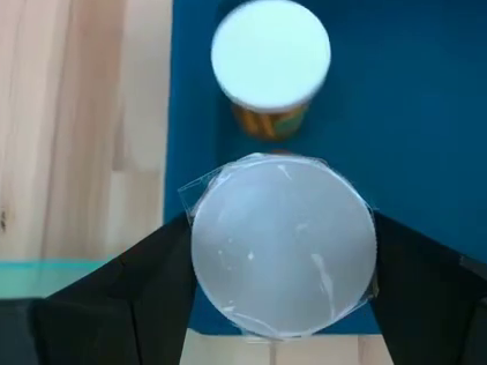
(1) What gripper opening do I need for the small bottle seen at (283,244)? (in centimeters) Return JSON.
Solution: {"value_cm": 4}
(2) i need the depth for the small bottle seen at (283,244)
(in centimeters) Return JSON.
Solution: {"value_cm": 9}
